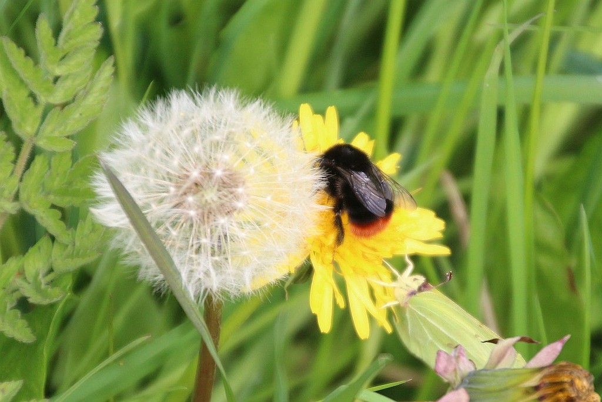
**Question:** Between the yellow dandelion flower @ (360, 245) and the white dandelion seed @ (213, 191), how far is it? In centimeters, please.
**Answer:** 3.7 centimeters

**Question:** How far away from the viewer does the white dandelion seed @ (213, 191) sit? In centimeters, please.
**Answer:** 15.3 centimeters

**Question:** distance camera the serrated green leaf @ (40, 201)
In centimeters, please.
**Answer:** 15.2 centimeters

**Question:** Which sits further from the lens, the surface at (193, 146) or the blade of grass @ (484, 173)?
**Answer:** The blade of grass @ (484, 173)

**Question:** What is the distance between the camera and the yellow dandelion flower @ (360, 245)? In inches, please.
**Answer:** 6.9 inches

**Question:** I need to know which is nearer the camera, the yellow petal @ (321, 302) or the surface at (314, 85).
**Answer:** The yellow petal @ (321, 302)

